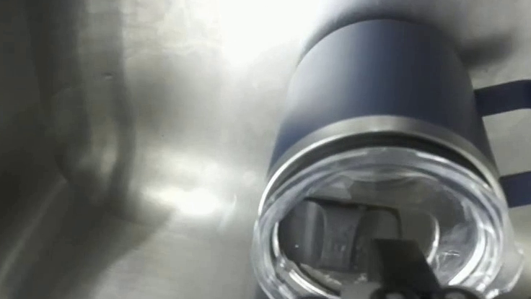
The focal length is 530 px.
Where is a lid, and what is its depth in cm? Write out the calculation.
Location: (381, 192)
Endpoints: (255, 228), (508, 219)
Size in pixels = sqrt((508 - 255)**2 + (228 - 219)**2) = 253 px
Actual size ~ 8.5 cm
Distance from the camera = focal length * actual size / size in pixels = 530 * 8.5 / 253 = 17.8 cm
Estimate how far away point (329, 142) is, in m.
0.174
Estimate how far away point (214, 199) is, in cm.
30.8
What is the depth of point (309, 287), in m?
0.194
